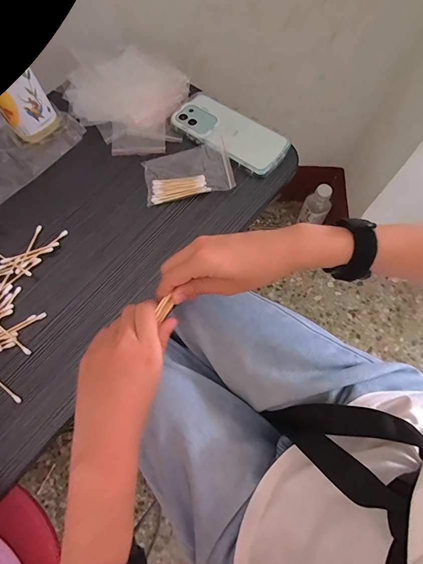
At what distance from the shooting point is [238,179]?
0.43 meters

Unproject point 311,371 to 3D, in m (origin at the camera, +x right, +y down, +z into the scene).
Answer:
(0.122, 0.109, 0.383)

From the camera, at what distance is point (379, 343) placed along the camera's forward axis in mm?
838

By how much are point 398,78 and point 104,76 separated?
1.580 ft

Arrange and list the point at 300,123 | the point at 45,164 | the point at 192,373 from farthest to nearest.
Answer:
the point at 300,123
the point at 45,164
the point at 192,373

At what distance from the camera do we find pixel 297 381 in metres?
0.38

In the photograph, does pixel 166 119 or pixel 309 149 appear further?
pixel 309 149

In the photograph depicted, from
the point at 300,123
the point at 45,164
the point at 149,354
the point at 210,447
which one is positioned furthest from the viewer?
the point at 300,123

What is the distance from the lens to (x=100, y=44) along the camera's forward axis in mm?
520

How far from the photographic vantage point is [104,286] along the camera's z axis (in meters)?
0.39

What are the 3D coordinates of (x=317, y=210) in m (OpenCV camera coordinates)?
(0.278, -0.189, 0.830)

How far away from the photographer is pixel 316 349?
396 millimetres

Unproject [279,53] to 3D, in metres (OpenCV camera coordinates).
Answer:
(0.127, -0.426, 0.589)

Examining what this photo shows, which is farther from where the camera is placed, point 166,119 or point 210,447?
point 166,119

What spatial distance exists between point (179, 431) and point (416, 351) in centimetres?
73.8

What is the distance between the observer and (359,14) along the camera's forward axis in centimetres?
49.5

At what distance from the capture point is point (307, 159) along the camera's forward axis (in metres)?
0.80

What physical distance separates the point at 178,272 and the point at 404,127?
562mm

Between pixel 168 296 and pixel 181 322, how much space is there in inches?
4.81

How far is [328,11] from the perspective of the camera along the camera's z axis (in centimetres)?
51.1

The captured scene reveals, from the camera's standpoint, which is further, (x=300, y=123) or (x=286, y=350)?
(x=300, y=123)

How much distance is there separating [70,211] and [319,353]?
370 millimetres

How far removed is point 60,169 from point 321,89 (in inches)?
20.75
